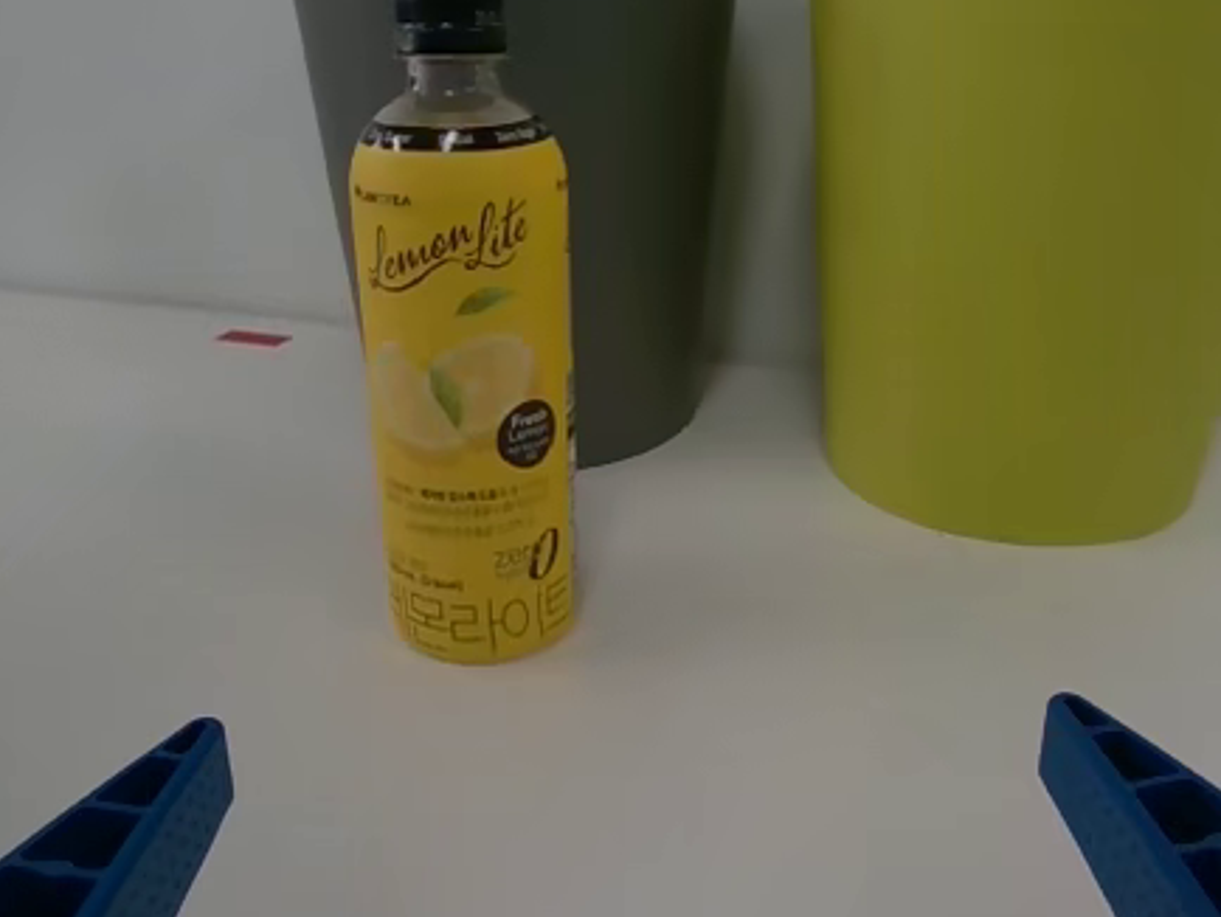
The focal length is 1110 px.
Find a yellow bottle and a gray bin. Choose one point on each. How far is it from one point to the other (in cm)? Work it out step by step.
Yellow bottle: at (459, 220), depth ≈ 29.6 cm
Gray bin: at (628, 43), depth ≈ 42.2 cm
Difference across the image ≈ 10.1 cm
Depth difference = 42.2 − 29.6 = 12.6 cm
Straight-line distance = √(difference across the image² + depth difference²) = √(10.1² + 12.6²) = 16.1 cm
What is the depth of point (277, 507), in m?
0.46
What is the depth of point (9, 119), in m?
0.71
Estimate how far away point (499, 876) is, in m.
0.27
